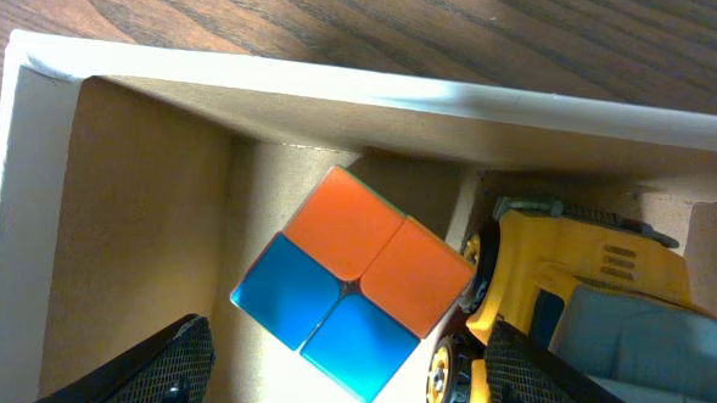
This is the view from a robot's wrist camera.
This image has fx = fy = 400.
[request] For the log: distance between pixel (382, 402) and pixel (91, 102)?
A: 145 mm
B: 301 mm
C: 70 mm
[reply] A
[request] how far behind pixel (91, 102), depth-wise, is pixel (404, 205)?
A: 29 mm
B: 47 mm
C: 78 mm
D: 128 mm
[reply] C
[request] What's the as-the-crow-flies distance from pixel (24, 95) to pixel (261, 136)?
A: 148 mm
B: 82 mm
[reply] B
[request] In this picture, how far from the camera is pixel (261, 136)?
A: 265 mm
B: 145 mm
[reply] B
